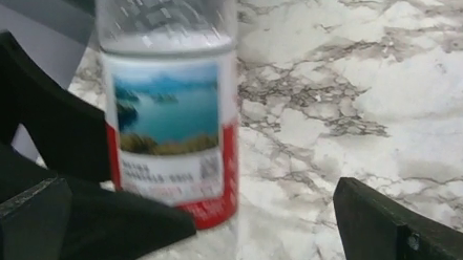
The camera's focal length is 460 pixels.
Can you work out the 3D position of the label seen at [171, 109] relative to the camera? Please use x right, y up, z backward and give the numbers in cm.
Answer:
(-2.1, 0.9, -19.9)
